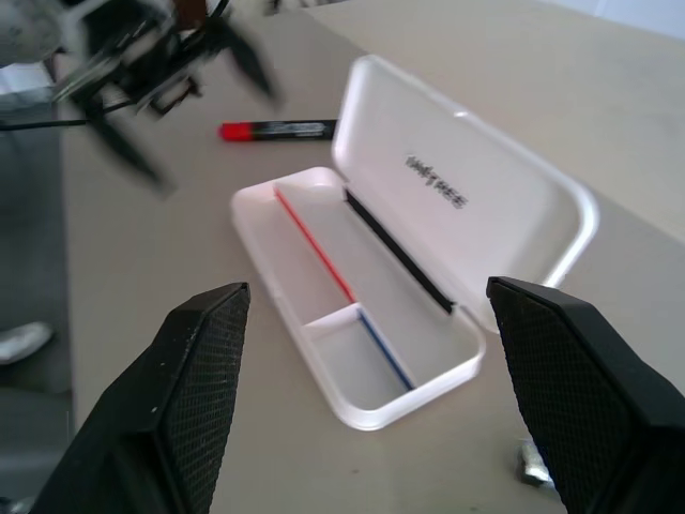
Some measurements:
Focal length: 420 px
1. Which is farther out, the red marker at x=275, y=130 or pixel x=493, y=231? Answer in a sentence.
The farther one is the red marker at x=275, y=130.
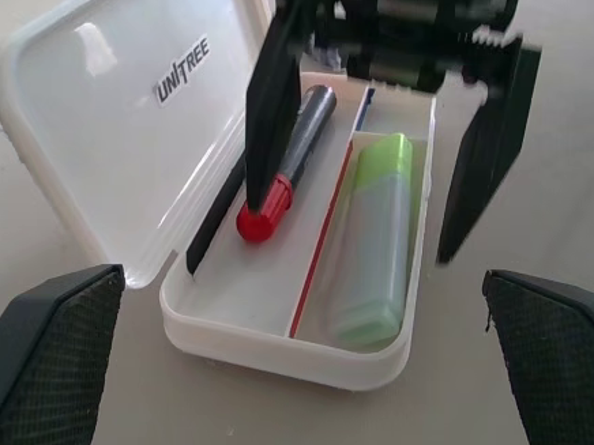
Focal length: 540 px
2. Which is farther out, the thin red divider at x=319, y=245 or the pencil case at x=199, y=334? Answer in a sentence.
The farther one is the thin red divider.
